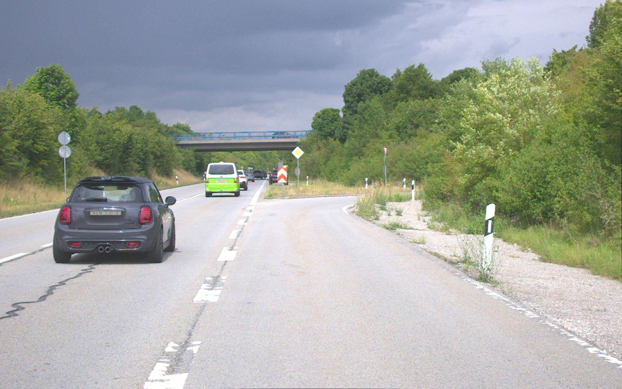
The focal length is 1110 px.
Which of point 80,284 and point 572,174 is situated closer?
point 80,284

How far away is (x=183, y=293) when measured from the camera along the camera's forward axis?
13.1 m

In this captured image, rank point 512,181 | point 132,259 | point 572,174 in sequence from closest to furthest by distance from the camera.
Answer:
point 132,259 → point 572,174 → point 512,181

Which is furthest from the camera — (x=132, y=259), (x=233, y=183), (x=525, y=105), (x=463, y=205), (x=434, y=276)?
(x=233, y=183)

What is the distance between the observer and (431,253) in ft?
62.5

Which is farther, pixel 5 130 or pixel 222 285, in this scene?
pixel 5 130

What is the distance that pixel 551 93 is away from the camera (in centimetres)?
3246

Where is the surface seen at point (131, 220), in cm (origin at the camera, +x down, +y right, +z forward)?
(45, -268, 1673)

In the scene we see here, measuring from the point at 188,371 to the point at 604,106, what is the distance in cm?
2091

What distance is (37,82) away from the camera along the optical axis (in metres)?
76.3

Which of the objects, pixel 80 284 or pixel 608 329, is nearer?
pixel 608 329

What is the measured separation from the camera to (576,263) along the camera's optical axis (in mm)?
20351

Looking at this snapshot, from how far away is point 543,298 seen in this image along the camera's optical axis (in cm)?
1342

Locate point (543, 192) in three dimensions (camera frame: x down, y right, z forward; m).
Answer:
(0.05, 5.93, 28.05)

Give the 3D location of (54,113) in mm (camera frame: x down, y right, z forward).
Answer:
(-4384, -14652, 63951)

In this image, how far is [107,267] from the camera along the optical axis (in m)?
16.7

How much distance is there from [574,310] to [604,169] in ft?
34.6

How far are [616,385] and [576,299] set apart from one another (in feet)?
19.8

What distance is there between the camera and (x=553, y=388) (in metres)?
7.60

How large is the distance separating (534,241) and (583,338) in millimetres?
15234

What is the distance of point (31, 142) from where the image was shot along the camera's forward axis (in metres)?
60.4

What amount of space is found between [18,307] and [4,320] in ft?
3.37

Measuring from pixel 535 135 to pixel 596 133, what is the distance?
6.15 metres
